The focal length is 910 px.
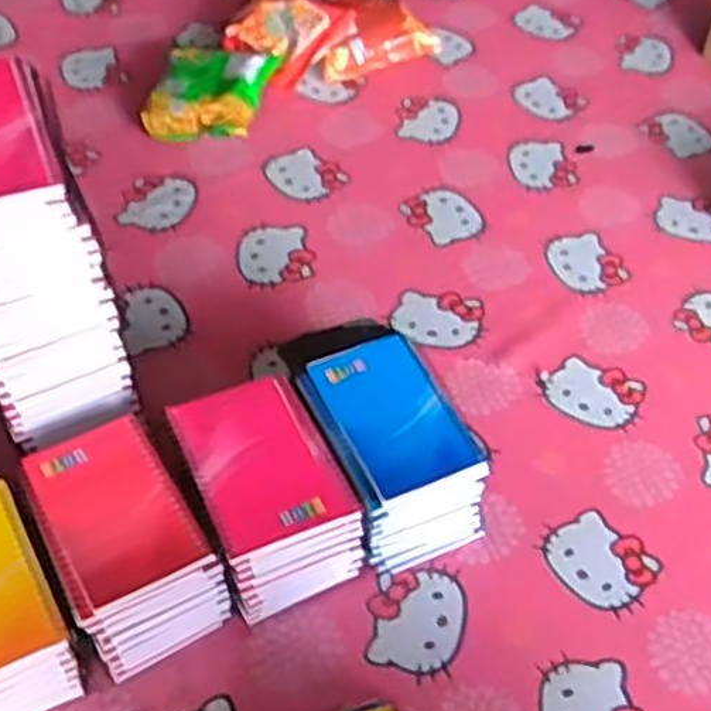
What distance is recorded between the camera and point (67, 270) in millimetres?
566

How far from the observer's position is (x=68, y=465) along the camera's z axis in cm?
63.0

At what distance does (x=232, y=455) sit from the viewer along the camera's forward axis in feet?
2.071

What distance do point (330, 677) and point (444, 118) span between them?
0.688 meters

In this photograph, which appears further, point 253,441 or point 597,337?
point 597,337

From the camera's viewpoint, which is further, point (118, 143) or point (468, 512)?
point (118, 143)

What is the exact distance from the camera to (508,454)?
2.497 ft

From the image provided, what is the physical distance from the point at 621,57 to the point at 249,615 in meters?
0.907

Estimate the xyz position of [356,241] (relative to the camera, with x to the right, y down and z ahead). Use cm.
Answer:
(0.2, -11.2, 93.9)

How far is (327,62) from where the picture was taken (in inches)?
43.61

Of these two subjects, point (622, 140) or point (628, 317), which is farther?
point (622, 140)

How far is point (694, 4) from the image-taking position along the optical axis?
4.305 ft

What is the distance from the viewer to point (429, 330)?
0.855m

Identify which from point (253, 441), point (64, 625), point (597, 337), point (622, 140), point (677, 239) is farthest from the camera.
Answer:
point (622, 140)

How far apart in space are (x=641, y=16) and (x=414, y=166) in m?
0.456

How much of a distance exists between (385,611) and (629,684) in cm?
18.6

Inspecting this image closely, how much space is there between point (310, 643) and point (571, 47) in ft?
2.934

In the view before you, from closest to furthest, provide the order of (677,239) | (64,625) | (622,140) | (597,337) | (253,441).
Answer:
(64,625)
(253,441)
(597,337)
(677,239)
(622,140)

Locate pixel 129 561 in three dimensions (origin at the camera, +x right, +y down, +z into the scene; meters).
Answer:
(-0.146, 0.135, 0.581)

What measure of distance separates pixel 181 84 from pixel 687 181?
56.1 cm

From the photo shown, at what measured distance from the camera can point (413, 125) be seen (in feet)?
3.522

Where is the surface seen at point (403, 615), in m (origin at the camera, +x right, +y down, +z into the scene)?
(0.036, 0.196, 0.662)

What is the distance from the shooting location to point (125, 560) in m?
0.582
